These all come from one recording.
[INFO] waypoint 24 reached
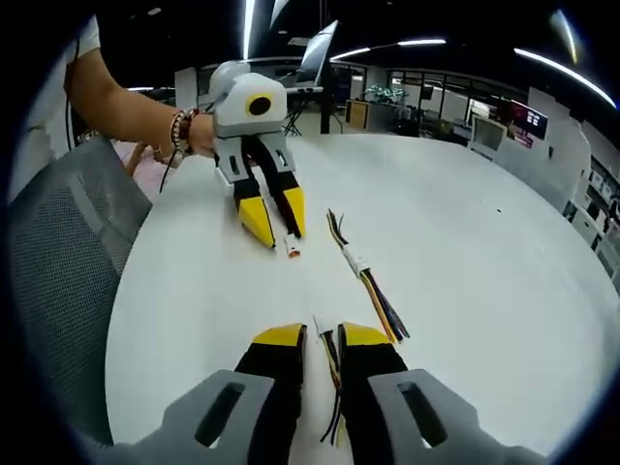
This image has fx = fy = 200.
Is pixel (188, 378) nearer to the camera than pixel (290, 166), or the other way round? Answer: Pixel (188, 378)
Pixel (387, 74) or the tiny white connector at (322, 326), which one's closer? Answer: The tiny white connector at (322, 326)
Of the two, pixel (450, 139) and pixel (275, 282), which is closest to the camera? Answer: Pixel (275, 282)
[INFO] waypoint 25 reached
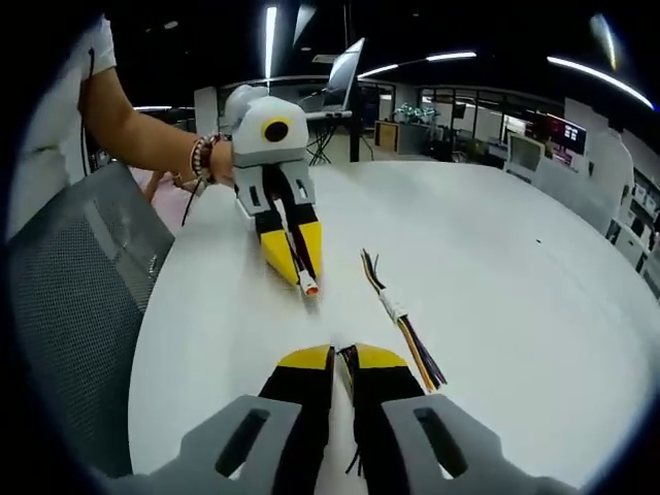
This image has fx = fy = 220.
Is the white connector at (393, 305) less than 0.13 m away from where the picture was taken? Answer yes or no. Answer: No
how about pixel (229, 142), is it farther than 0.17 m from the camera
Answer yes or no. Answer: Yes
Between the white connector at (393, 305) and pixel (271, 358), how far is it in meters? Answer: ~0.106 m
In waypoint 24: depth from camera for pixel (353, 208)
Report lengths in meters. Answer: ~0.252 m
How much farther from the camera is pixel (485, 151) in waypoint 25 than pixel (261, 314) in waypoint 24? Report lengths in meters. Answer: 3.186 m
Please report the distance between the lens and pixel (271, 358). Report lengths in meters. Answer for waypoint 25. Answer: ~0.143 m
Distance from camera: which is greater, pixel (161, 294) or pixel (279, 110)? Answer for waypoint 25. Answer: Pixel (161, 294)
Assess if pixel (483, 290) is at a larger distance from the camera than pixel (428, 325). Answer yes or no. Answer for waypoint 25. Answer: Yes
